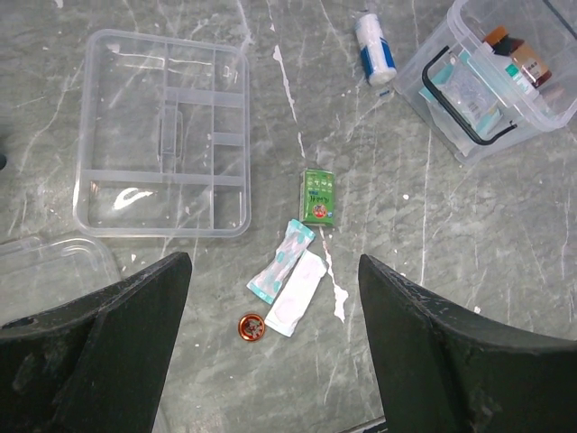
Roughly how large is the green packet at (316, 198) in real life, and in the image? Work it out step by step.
Physical span ≈ 6.0 cm
Edge pixels: (316, 224), (318, 169)
Span in the image = √((318 - 316)² + (224 - 169)²) = 55 px
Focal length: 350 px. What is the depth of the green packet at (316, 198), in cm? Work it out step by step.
Depth = focal length · physical span / span in the image = 350 · 6.0 / 55 = 38.2 cm
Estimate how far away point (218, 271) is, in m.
0.350
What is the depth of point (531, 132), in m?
0.356
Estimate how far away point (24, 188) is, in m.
0.318
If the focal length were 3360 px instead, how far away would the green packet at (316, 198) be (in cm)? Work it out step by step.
Depth = focal length · physical span / span in the image = 3360 · 6.0 / 55 = 366.5 cm
